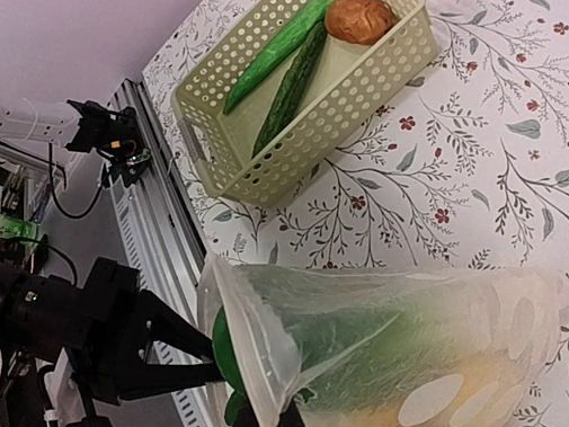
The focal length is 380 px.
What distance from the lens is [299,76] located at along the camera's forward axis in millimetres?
443

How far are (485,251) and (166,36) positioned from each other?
78.0 cm

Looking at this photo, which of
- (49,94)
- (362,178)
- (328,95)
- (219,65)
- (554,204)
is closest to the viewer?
(554,204)

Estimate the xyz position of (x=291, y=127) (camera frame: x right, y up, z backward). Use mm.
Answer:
(7, 80, -353)

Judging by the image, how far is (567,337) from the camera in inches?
9.29

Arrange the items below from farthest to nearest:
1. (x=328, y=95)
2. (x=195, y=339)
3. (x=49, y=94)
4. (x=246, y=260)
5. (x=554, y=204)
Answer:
1. (x=49, y=94)
2. (x=246, y=260)
3. (x=328, y=95)
4. (x=554, y=204)
5. (x=195, y=339)

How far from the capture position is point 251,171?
380mm

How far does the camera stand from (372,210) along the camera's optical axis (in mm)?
370

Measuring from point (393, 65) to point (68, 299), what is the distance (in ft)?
1.13

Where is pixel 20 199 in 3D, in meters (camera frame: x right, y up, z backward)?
(-0.907, 0.042, -1.110)

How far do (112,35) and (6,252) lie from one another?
2.075 ft

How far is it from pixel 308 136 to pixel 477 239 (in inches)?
7.42

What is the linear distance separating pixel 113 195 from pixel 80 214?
138mm

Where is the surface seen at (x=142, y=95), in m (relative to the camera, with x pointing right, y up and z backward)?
(-0.294, 0.246, -0.736)

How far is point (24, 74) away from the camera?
67.4 centimetres

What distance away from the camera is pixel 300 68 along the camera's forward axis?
439 mm

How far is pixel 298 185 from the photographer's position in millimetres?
430

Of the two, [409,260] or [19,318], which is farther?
[409,260]

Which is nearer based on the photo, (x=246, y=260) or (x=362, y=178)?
(x=362, y=178)

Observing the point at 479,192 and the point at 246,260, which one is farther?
the point at 246,260

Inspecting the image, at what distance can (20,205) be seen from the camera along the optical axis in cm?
109.9

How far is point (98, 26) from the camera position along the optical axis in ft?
2.24

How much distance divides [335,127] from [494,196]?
172 mm
